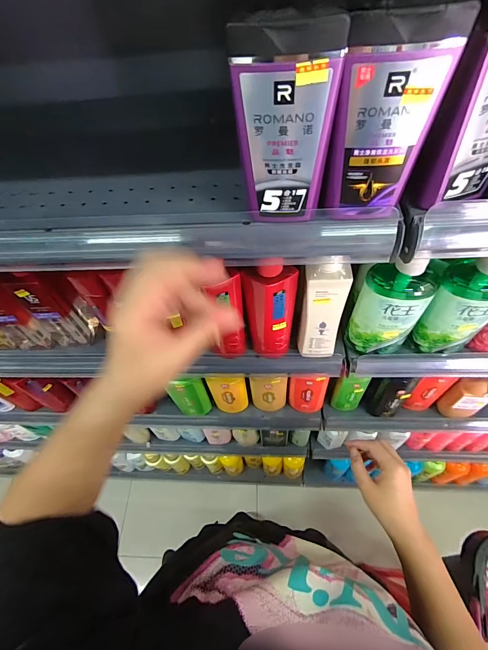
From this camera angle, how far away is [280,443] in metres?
1.032

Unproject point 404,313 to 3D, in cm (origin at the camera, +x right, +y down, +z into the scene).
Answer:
(22.3, -1.6, 44.1)

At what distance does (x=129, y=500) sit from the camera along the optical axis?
4.622 feet

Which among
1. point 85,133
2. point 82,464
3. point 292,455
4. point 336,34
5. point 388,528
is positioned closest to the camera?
point 336,34

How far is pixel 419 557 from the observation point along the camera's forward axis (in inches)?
16.51

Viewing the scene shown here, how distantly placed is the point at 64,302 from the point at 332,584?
52.5cm

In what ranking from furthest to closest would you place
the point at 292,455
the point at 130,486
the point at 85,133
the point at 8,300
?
1. the point at 130,486
2. the point at 292,455
3. the point at 8,300
4. the point at 85,133

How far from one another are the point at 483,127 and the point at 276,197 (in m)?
0.169

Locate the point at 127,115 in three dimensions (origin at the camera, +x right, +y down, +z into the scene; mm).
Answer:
(-155, -278, 421)

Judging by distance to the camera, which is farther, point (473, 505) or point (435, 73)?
point (473, 505)

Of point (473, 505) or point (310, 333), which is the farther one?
point (473, 505)

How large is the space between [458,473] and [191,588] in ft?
4.040

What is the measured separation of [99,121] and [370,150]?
338 mm

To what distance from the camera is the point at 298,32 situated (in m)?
0.199

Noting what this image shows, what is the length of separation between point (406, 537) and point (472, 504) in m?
1.392

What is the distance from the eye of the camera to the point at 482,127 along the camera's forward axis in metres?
0.250

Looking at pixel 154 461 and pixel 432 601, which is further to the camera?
pixel 154 461

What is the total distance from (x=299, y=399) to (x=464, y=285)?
43.5 cm

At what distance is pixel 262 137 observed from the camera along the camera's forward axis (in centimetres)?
25.1

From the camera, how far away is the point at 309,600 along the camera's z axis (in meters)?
0.291

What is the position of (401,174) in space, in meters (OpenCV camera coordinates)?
(0.136, -0.129, 0.272)

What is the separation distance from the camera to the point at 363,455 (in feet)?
1.793

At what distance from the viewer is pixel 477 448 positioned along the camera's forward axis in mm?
1025
